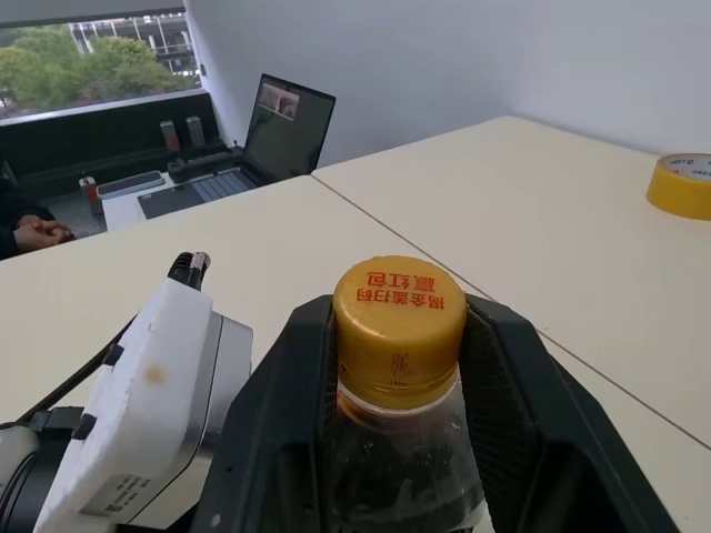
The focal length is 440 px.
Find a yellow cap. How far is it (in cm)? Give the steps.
Position in the image: (398, 305)
Edges: (399, 257), (399, 408)
Size in pixels = 408 − 257 = 151 px
True size ≈ 3.2 cm
Depth = focal length × true size / size in pixels = 440 × 3.2 / 151 = 9.3 cm
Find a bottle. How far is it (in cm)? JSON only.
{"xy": [401, 469], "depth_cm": 9.7}
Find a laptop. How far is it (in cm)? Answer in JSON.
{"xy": [292, 113], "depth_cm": 89.2}
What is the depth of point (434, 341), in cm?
8.0
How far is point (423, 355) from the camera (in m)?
0.080
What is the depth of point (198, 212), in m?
0.548
